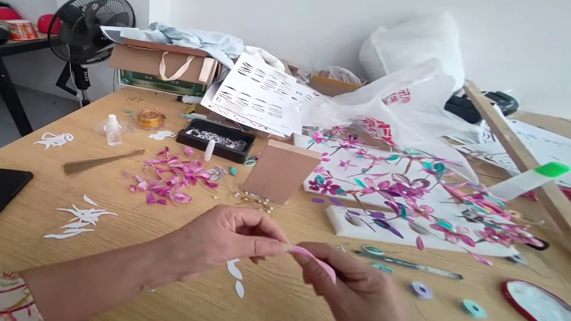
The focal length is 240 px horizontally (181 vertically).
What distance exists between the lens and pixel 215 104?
54.0 cm

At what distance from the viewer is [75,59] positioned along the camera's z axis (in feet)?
2.329

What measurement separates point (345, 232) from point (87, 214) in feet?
1.320

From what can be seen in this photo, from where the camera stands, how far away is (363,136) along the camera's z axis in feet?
2.507

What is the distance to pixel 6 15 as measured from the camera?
671 millimetres

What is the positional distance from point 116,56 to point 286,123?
0.535 meters

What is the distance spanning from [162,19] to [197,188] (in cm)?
110.4

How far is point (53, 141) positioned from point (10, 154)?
80 mm

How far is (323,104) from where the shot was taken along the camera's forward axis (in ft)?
2.432

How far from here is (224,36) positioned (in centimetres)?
56.9

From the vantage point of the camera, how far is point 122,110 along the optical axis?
515 millimetres

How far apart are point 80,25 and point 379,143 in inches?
42.83

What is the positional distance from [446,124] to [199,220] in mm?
595

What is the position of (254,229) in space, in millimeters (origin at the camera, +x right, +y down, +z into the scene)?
(-35, 94, 285)

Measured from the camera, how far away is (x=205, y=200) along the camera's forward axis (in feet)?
1.377

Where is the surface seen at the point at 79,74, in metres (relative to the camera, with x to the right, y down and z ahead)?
(-0.938, -0.519, 0.800)

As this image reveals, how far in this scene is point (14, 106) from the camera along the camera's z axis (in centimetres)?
76.8

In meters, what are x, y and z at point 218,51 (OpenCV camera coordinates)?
(-0.152, -0.382, 0.568)
